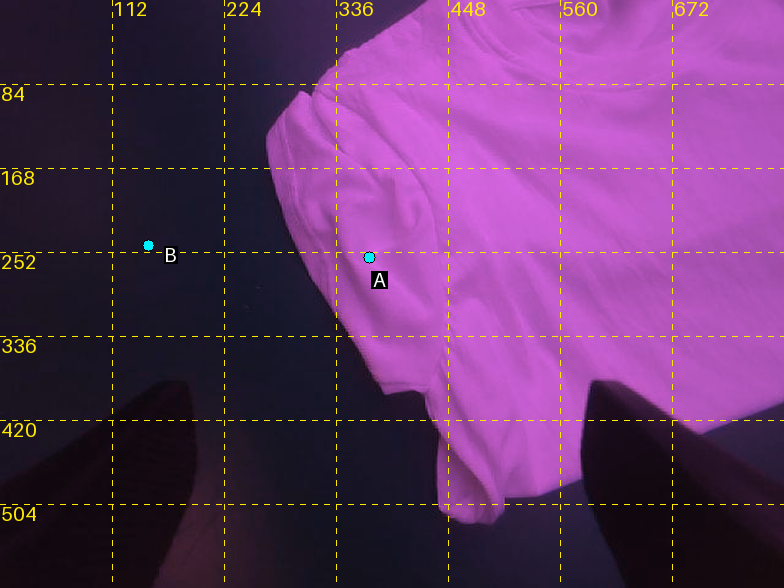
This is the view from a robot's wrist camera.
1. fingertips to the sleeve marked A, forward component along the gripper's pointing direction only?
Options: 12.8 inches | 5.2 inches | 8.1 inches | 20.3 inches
8.1 inches
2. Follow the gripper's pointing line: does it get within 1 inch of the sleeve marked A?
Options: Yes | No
No
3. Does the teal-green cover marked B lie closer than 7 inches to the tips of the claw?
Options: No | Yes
No
